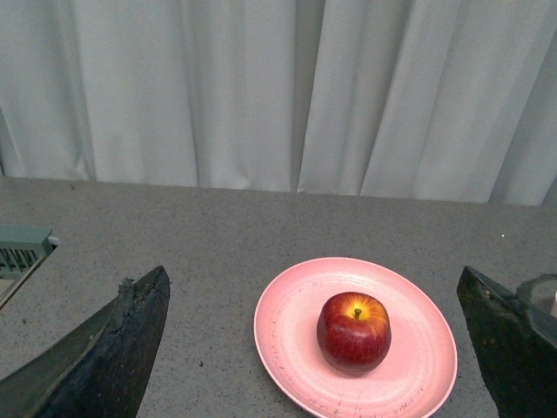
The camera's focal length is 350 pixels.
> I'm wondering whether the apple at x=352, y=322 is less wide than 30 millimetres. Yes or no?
no
